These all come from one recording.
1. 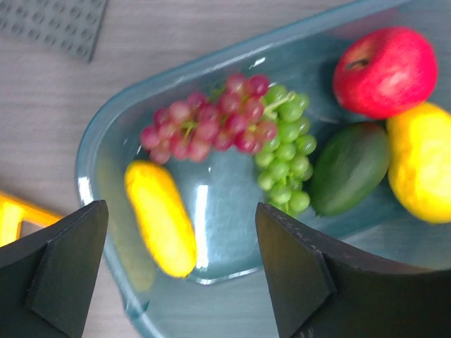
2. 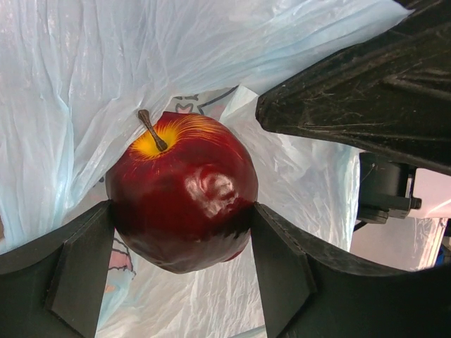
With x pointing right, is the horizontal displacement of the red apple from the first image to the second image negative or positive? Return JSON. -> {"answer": "negative"}
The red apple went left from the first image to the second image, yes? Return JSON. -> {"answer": "yes"}
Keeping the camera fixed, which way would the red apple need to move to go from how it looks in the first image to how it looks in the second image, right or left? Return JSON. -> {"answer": "left"}
